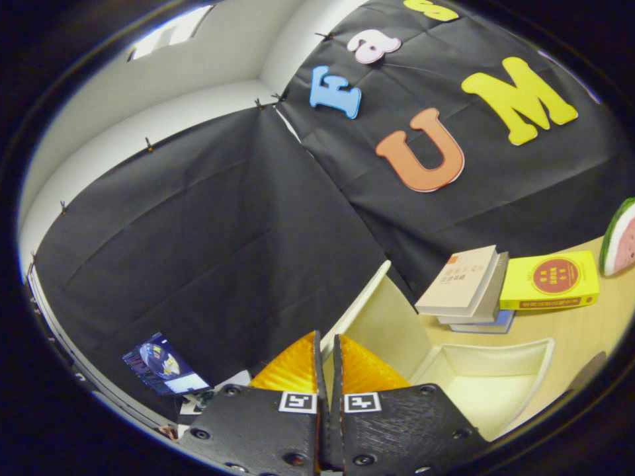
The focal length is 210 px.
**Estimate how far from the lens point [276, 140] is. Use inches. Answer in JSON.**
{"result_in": 40}

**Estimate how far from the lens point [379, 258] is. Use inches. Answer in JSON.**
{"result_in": 39}

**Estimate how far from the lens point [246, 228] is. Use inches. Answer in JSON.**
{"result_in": 34}

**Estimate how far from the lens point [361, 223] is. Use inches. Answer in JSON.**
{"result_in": 40}

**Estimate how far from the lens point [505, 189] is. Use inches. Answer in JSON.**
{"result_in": 19}

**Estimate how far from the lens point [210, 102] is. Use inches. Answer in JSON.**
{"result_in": 35}

